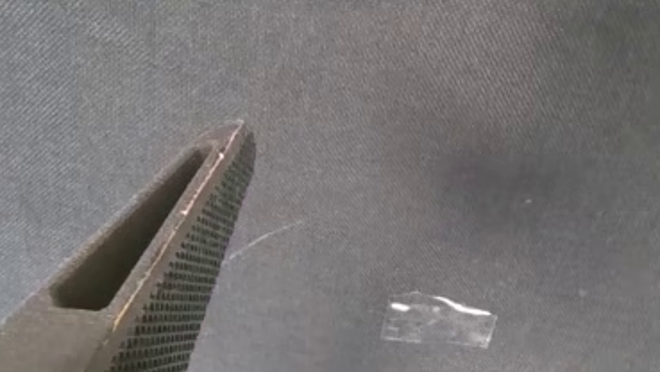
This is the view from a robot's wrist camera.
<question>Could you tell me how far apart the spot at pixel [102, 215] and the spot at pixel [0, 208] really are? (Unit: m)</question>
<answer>Roughly 0.049 metres in a straight line.</answer>
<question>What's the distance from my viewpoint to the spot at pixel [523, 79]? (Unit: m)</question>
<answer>Somewhere near 0.241 metres.</answer>
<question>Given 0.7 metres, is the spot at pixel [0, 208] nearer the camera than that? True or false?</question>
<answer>True.</answer>
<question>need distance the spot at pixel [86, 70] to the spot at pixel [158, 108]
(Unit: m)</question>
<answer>I get 0.032 metres.</answer>
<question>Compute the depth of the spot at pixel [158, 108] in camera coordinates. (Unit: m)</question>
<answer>Depth: 0.268 metres.</answer>
